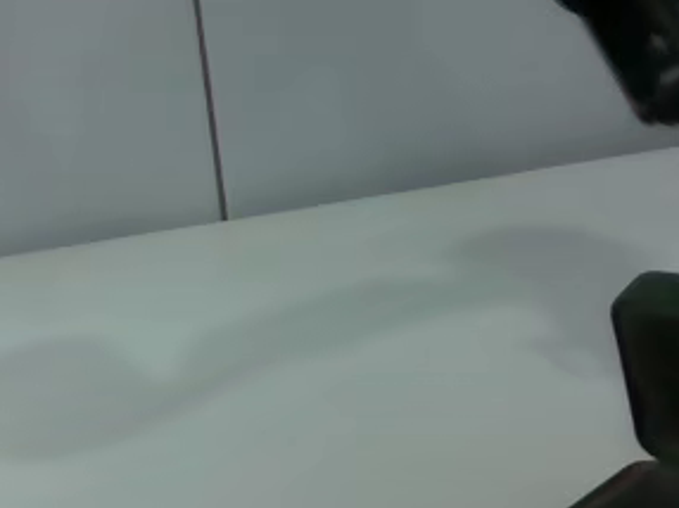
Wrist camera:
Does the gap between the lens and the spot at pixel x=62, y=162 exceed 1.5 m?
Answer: No
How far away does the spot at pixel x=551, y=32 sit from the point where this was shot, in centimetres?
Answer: That's 84.5 cm.
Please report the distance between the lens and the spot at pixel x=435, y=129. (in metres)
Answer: Depth: 0.847 m.
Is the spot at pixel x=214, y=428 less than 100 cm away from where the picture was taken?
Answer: Yes
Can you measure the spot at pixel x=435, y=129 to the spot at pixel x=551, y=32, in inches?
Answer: It's about 3.3 in.
